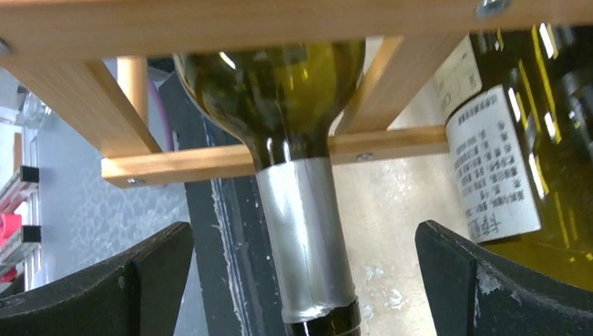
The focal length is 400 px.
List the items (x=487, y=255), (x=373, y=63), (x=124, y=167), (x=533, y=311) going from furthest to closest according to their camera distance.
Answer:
(x=124, y=167), (x=373, y=63), (x=487, y=255), (x=533, y=311)

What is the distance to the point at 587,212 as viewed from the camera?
0.107 metres

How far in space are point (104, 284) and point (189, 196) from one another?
12.60 inches

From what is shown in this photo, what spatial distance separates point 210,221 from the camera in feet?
1.220

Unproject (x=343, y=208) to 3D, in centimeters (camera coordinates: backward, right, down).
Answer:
(-28.7, 3.5, 3.0)

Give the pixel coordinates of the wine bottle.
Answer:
[279,89]

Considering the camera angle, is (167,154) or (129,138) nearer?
(129,138)

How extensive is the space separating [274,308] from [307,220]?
0.649ft

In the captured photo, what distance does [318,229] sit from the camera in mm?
139

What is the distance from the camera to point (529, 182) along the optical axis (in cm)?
11.2

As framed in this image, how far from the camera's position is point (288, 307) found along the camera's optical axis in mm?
140

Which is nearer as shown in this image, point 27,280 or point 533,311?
point 533,311

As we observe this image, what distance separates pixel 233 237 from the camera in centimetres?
35.1

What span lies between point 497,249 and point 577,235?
22mm

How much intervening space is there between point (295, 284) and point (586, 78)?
110 millimetres

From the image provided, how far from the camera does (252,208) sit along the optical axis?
13.56 inches

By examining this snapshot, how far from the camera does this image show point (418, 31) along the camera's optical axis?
92mm

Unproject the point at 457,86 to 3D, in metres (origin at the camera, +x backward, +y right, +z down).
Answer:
(-0.137, 0.056, -0.028)
